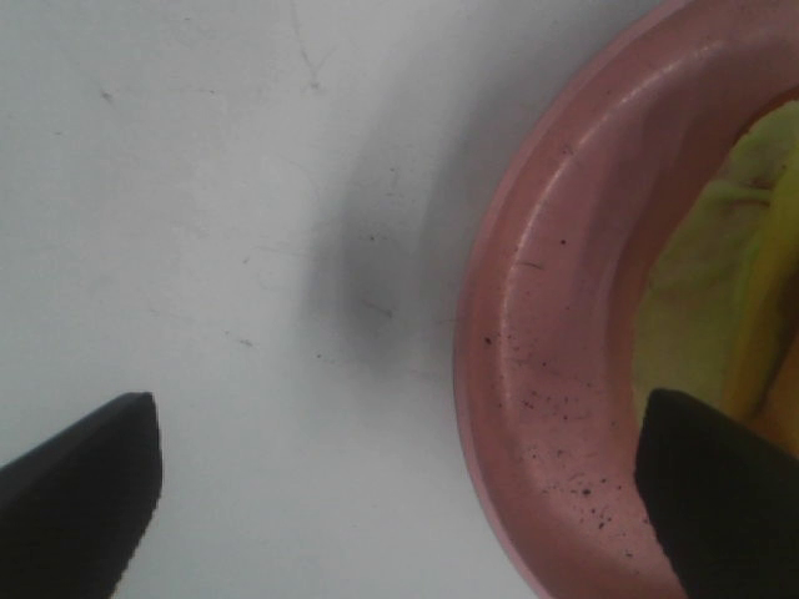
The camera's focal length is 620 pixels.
Prompt: Looking at the image, how far left or right of the fingertips is the pink plate at pixel [551, 373]?
1: left by 2 inches 2: right by 2 inches
Response: 2

